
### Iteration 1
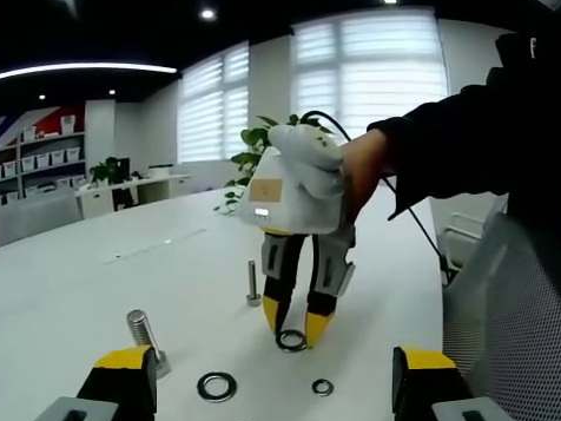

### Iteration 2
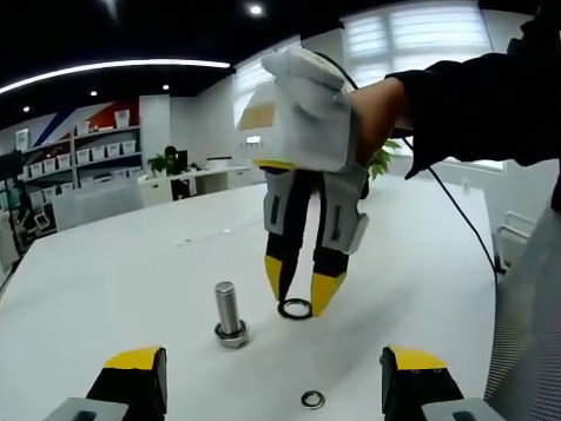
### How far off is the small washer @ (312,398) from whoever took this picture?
0.16 m

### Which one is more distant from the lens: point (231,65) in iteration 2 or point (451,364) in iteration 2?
point (231,65) in iteration 2

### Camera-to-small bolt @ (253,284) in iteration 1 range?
0.31 m

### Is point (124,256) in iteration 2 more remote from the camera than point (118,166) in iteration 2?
no

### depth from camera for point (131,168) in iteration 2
4.63 m

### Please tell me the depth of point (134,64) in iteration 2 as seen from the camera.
3.36 m

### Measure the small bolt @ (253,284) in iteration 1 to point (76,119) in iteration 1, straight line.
5.79 m

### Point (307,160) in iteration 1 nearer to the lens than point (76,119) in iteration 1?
yes

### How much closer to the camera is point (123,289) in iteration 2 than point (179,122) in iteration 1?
3.78 m

